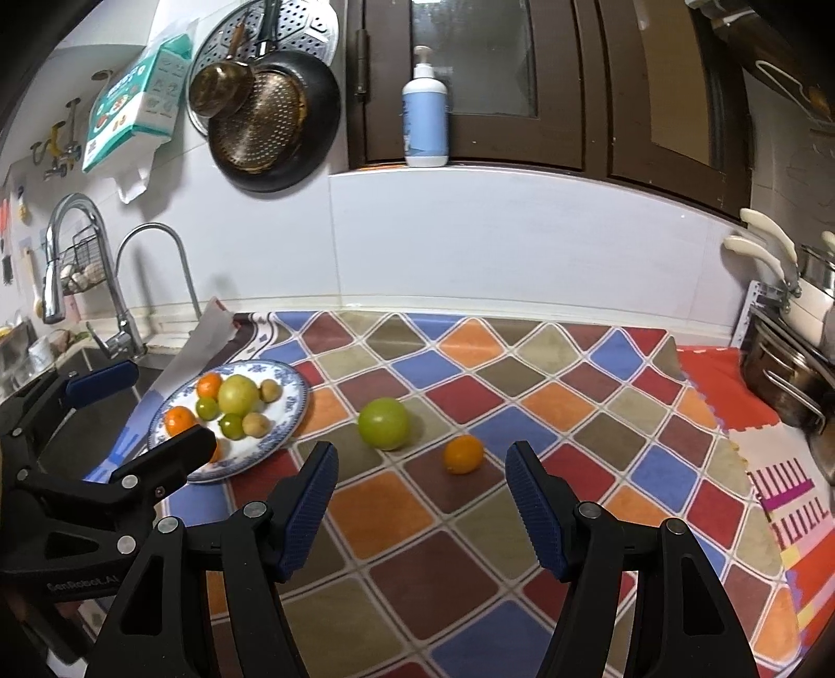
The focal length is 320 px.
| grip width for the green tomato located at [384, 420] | 4.8 centimetres |
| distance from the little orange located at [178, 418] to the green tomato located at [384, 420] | 23.7 centimetres |
